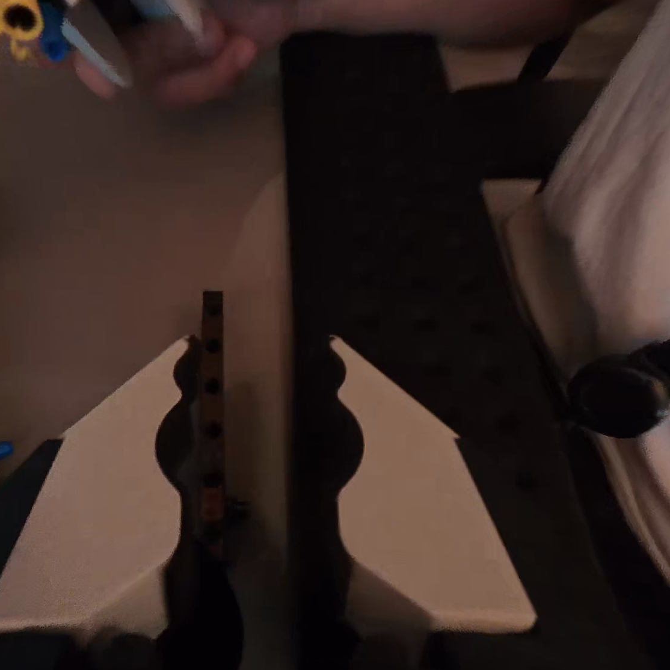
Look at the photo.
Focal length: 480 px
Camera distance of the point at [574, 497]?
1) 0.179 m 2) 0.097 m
1
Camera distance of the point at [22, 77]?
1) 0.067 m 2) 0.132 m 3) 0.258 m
3
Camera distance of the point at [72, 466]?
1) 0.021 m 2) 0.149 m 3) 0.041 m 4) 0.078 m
4
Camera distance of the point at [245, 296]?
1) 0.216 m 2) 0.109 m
1
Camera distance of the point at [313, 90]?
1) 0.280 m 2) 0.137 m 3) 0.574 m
1
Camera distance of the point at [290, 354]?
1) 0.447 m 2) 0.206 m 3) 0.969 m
2
